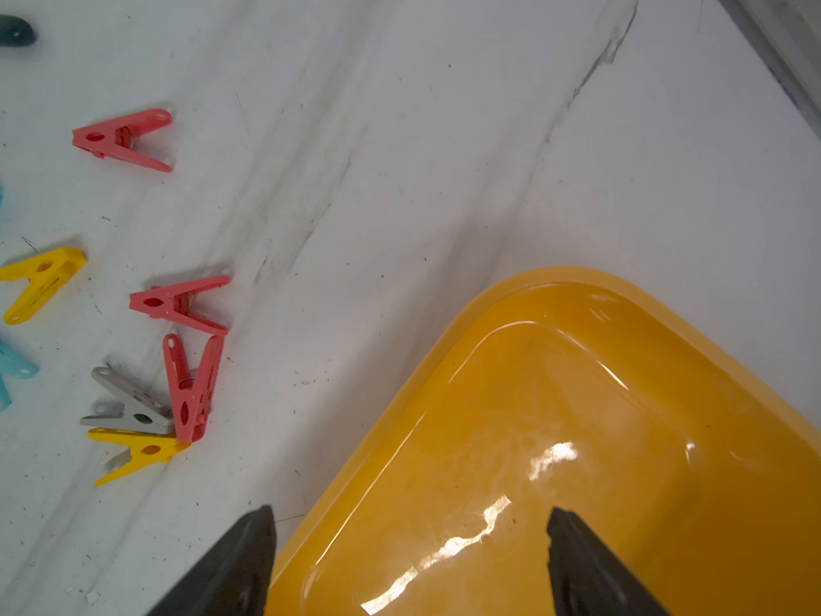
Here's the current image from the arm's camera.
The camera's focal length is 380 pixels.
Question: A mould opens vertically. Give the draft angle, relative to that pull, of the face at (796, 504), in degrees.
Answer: 13

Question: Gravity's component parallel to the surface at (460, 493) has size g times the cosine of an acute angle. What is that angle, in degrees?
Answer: 90

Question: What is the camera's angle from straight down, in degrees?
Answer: 6

